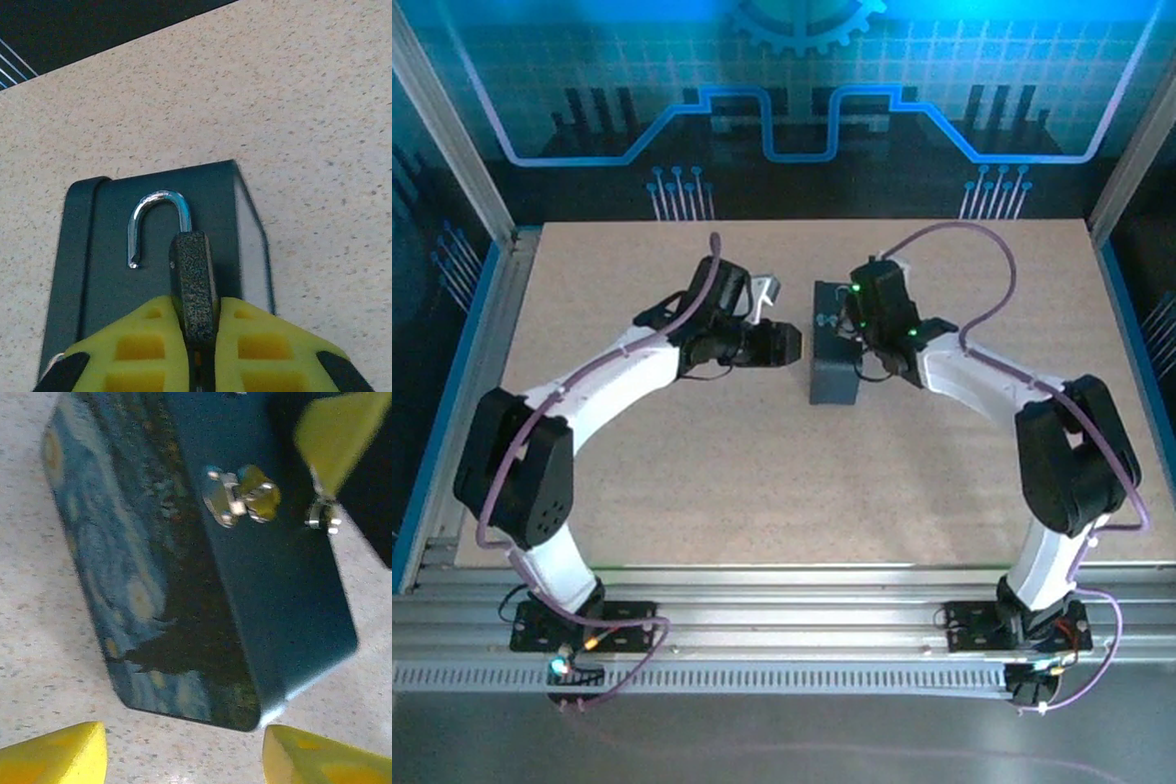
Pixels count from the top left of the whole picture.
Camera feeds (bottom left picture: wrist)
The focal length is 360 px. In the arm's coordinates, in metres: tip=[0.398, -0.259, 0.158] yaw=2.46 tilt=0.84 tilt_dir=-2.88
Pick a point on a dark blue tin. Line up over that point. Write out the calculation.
Dark blue tin: pixel (271, 603)
Where the gripper would land: (54, 705)
Gap right in the image ~ 0.048 m
Gap up in the image ~ 0.044 m
Image right, in the arm's axes = (cos(yaw), sin(yaw)) = (cos(2.46), sin(2.46)) = (-0.777, 0.630)
Image up, in the arm's axes = (-sin(yaw), cos(yaw)) = (-0.630, -0.777)
Move = gap right * image right + gap up * image up = 0.048 * (-0.777, 0.630) + 0.044 * (-0.630, -0.777) = (-0.065, -0.004) m
Target = tip + move = (0.398, -0.259) + (-0.065, -0.004) = (0.333, -0.263) m
Distance to move = sqrt((-0.065)**2 + (-0.004)**2) = 0.065 m
Lined up before the move (within 0.02 m)? 0.065 >= 0.02, so no
